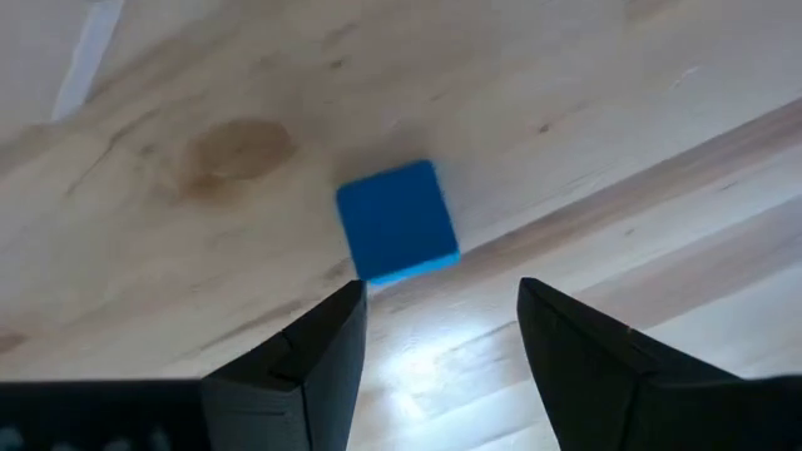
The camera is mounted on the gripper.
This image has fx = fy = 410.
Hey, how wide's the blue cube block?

2.9 cm

